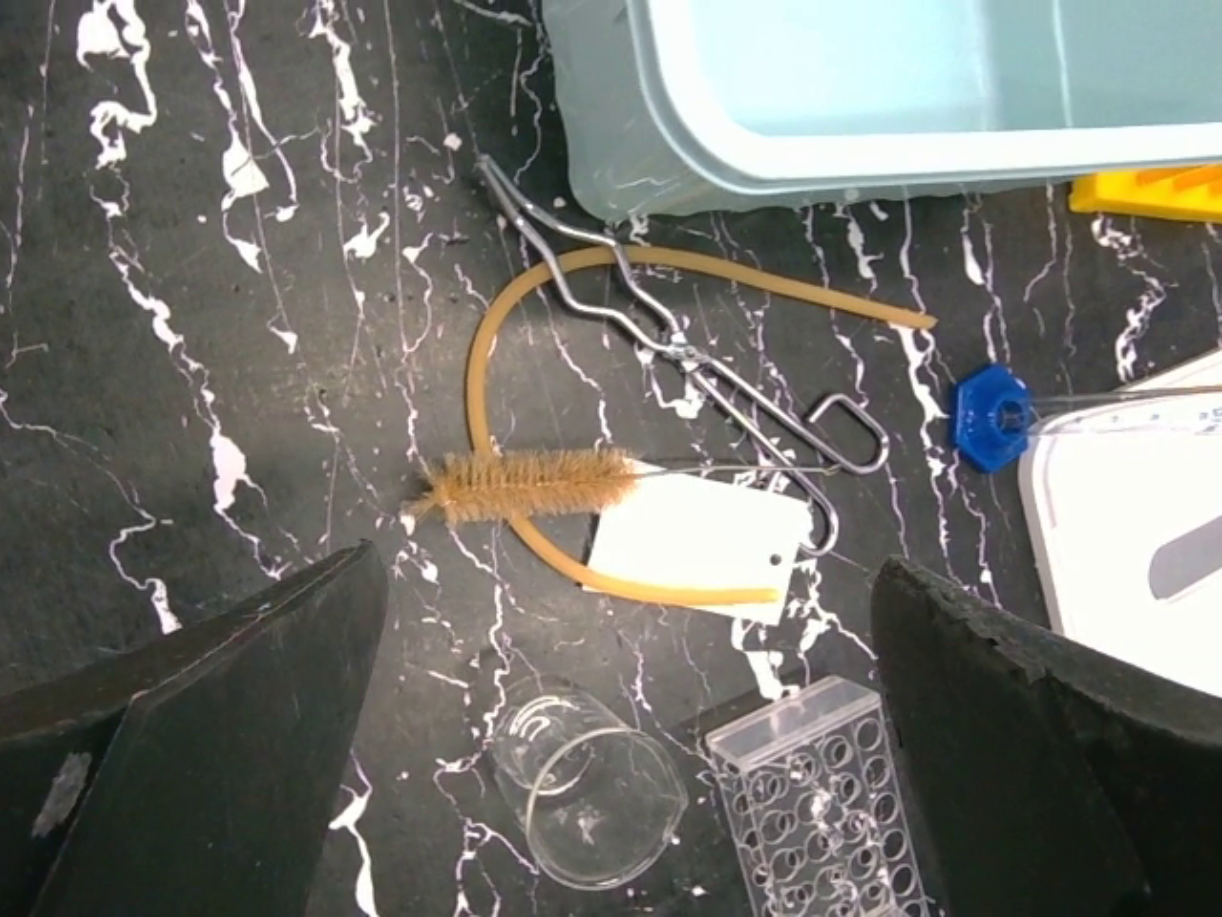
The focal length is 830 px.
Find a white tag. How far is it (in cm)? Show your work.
Position in the image: (701, 533)
Edge pixels: (689, 586), (715, 482)
Size in pixels = √((715 - 689)² + (586 - 482)²) = 107 px
Physical size ≈ 4.8 cm
Distance from the camera = focal length · physical size / size in pixels = 830 · 4.8 / 107 = 37.2 cm
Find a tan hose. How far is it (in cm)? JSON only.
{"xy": [579, 258], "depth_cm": 34.6}
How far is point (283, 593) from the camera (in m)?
0.119
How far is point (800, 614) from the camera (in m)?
0.399
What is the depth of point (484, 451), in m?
0.332
